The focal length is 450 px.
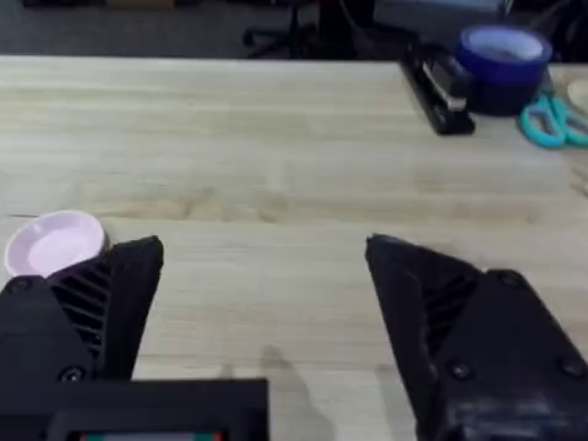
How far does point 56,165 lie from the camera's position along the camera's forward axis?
0.44 m

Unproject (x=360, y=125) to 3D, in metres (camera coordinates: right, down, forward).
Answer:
(0.075, -0.109, 0.517)

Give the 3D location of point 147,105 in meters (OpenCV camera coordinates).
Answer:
(-0.178, -0.139, 0.530)

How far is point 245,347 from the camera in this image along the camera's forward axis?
31.7 centimetres

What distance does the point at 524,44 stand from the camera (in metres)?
0.54

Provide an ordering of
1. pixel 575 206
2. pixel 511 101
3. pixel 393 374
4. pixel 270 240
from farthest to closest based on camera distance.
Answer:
pixel 511 101 > pixel 575 206 > pixel 270 240 > pixel 393 374

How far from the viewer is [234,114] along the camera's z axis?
524 mm

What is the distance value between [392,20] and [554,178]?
2.64 m

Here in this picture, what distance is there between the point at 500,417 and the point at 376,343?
0.23 meters

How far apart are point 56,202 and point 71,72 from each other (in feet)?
0.86

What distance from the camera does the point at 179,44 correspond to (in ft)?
8.48

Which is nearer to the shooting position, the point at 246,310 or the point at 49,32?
the point at 246,310

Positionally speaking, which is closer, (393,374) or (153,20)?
(393,374)

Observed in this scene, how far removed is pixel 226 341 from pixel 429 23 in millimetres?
2920

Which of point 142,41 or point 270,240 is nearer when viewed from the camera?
point 270,240

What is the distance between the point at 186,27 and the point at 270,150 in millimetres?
2631

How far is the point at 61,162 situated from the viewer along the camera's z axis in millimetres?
449

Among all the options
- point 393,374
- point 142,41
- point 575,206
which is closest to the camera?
point 393,374

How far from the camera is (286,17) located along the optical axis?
289.8cm

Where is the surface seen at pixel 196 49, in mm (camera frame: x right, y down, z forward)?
(-563, -988, 2537)

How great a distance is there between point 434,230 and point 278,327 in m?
0.17

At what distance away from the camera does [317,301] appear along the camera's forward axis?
347 mm

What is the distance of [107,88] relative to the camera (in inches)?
21.83
